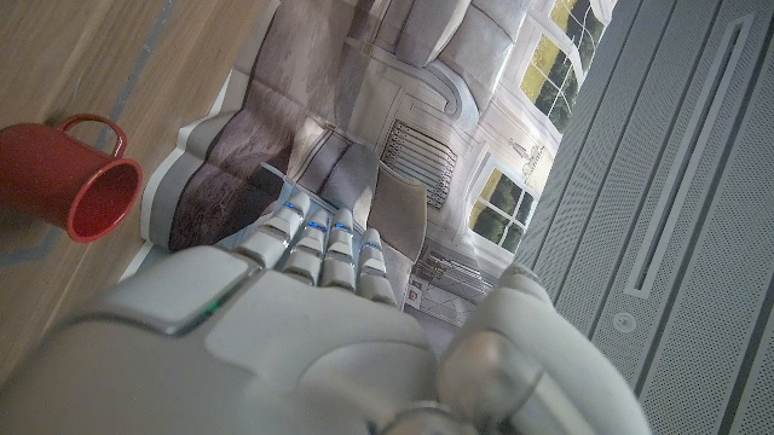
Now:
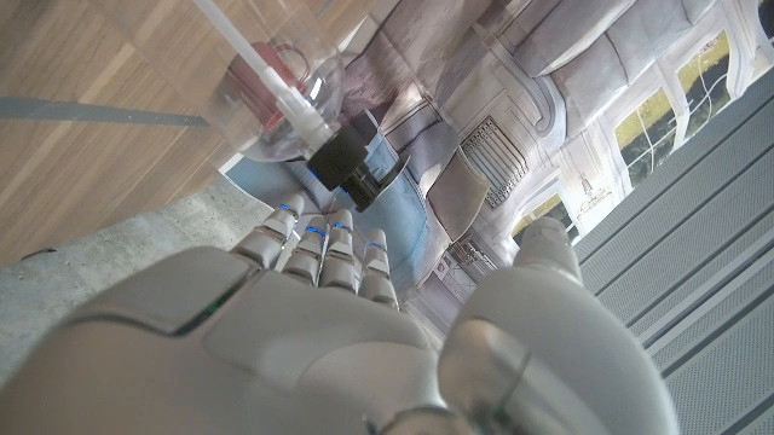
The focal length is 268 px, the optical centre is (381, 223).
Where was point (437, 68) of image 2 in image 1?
[327, 94]
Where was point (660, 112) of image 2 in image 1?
[553, 57]
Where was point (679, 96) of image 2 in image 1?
[561, 36]
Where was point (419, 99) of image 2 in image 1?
[320, 132]
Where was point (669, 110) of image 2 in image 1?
[559, 52]
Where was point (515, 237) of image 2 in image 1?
[475, 228]
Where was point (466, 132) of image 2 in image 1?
[380, 145]
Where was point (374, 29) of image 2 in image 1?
[245, 80]
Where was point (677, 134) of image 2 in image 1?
[576, 71]
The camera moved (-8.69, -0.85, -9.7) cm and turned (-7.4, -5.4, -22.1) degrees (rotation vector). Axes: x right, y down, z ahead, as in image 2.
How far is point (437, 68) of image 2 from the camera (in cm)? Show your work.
Match in image 1: (327, 94)
Lens distortion: small, but non-square pixels can throw off triangulation
Estimated depth: about 71.9 cm
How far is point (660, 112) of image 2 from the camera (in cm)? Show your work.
Match in image 1: (553, 57)
Lens distortion: small, but non-square pixels can throw off triangulation
Estimated depth: about 72.0 cm
